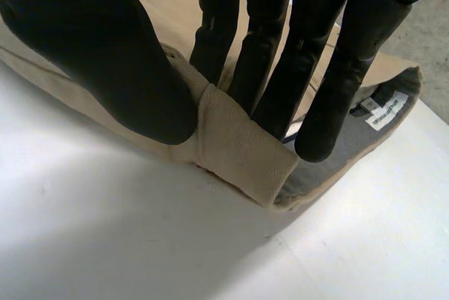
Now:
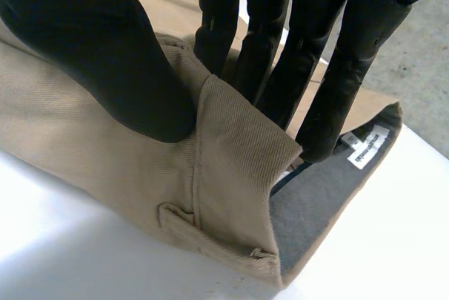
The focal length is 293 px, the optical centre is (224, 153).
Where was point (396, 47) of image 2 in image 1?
[446, 37]
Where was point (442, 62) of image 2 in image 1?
out of view
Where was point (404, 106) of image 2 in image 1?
[446, 102]
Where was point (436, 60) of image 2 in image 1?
out of view
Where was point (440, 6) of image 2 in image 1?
out of view
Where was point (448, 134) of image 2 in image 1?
out of view
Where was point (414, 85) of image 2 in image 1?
out of view
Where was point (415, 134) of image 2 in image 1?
out of view
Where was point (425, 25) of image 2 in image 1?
out of view
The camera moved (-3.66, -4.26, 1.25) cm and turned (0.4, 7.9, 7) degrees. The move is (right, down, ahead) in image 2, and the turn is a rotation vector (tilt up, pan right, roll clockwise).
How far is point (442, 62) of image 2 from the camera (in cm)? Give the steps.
Same point in image 1: out of view, so can't triangulate
Depth by eye ≈ 52.2 cm
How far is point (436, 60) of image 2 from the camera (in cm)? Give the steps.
Same point in image 1: out of view, so can't triangulate
Depth by eye ≈ 52.7 cm
